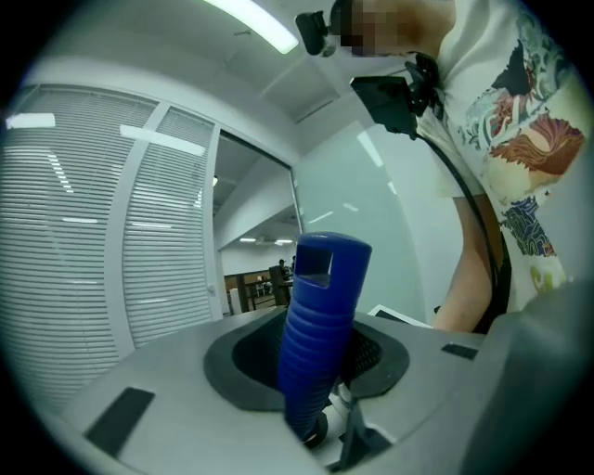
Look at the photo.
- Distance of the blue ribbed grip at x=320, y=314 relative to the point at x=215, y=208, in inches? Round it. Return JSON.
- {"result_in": 202}
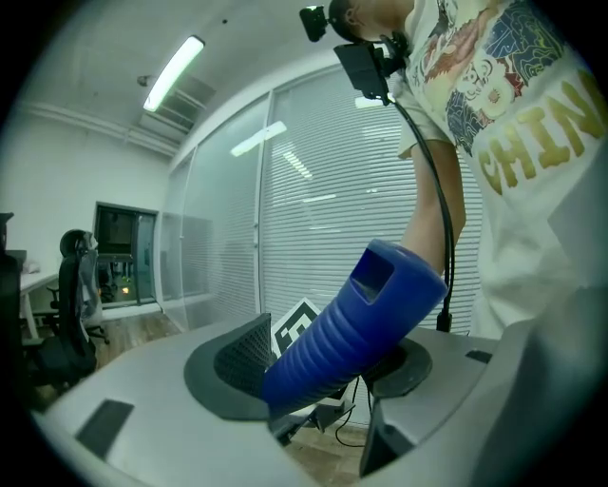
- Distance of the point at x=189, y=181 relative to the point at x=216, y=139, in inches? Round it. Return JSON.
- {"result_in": 23}
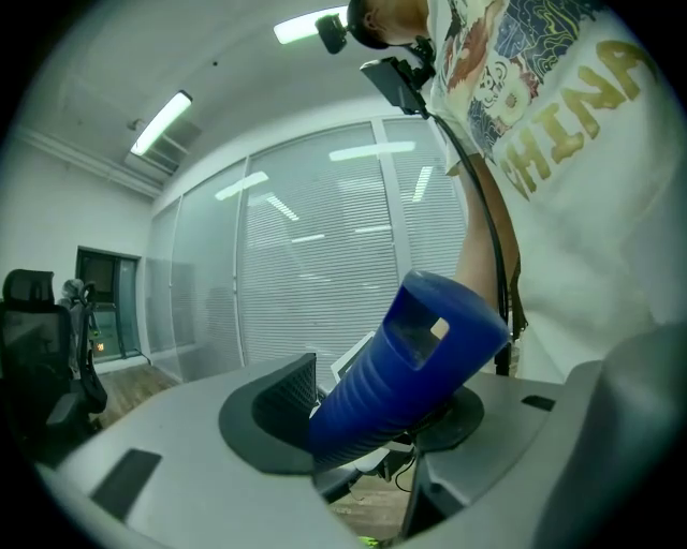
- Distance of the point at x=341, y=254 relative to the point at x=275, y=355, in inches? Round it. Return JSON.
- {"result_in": 34}
